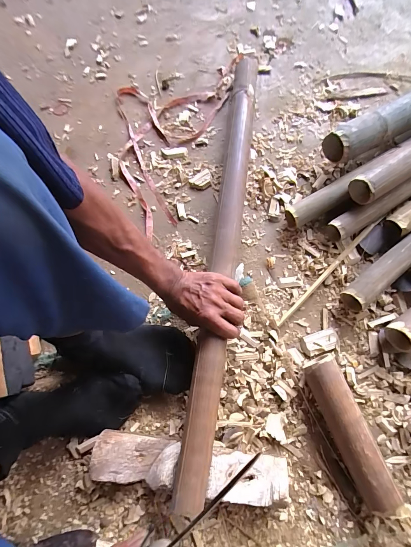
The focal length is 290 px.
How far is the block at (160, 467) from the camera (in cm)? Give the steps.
Edges: (90, 452), (289, 484)
True size ≈ 32.1 cm
Size in the image = √((289 − 90)² + (484 − 452)²) = 202 px
Distance = focal length × true size ÷ size in the image = 290 × 32.1 ÷ 202 = 46.1 cm
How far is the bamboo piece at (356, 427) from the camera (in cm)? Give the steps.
Edges: (314, 359), (389, 516)
True size ≈ 28.5 cm
Size in the image = √((389 − 314)² + (516 − 359)²) = 174 px
Distance = focal length × true size ÷ size in the image = 290 × 28.5 ÷ 174 = 47.5 cm
